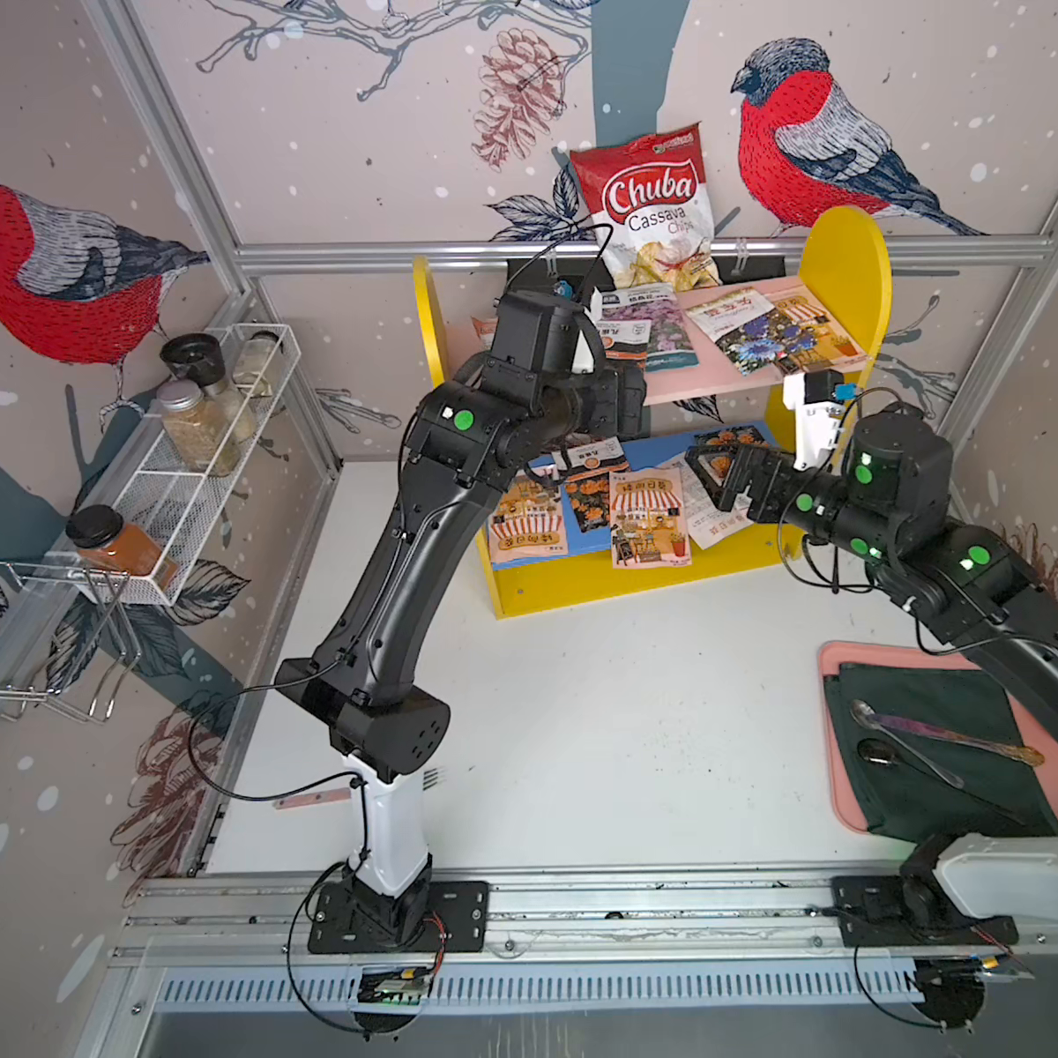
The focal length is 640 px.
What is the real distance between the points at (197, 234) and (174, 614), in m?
0.53
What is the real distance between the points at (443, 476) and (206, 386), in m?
0.47
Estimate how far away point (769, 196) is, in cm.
92.5
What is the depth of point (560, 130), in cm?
85.6
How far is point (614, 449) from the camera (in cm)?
104.3
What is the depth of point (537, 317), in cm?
48.4
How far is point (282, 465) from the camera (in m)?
1.14
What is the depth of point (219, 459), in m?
0.76
